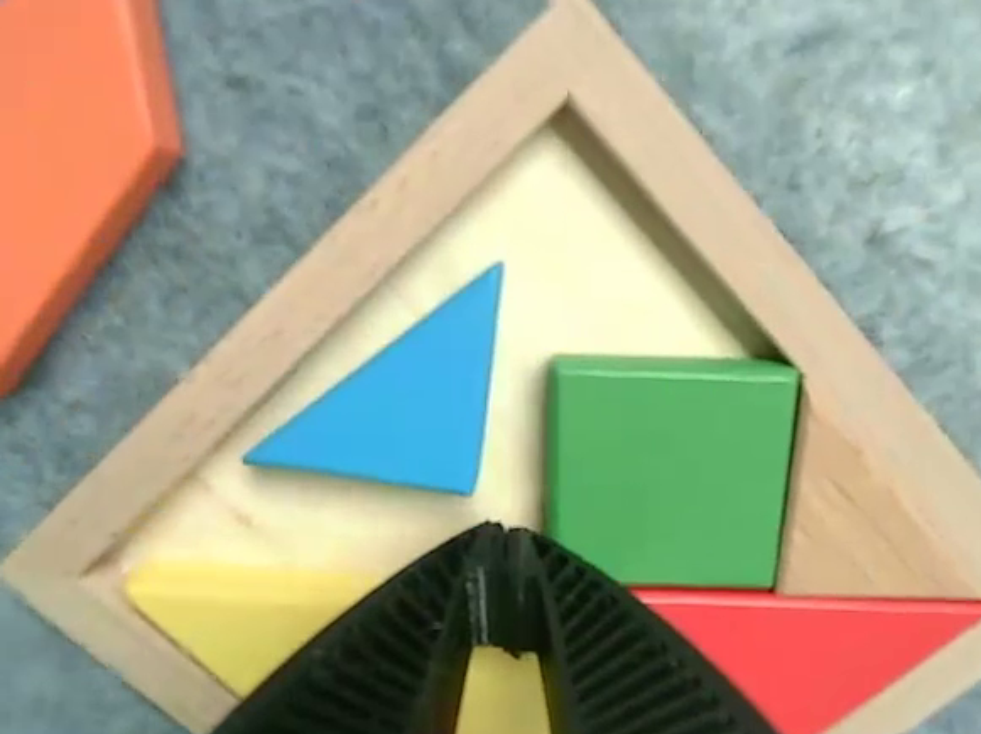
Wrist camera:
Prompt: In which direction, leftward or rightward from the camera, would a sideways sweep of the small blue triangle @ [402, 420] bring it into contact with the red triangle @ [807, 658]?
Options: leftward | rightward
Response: rightward

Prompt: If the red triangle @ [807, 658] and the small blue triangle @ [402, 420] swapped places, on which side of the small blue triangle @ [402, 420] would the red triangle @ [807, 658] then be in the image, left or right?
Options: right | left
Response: left

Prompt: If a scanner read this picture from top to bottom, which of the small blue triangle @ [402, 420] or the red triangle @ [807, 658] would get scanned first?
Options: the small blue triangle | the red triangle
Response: the small blue triangle

